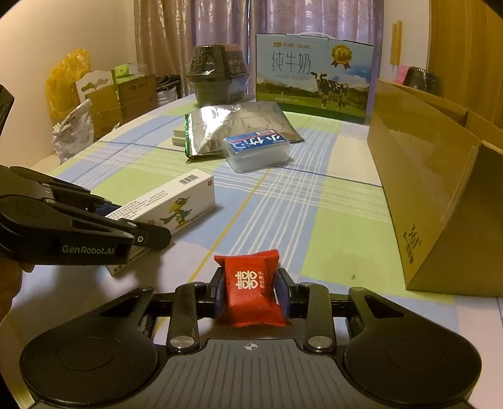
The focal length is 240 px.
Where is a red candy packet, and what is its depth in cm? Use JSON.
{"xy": [250, 300], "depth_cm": 11.9}
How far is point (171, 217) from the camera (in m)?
0.199
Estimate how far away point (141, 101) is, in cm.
114.4
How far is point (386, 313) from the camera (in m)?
0.069
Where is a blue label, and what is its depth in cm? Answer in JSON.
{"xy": [262, 138], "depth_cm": 31.5}
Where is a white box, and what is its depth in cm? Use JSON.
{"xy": [172, 206], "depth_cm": 19.5}
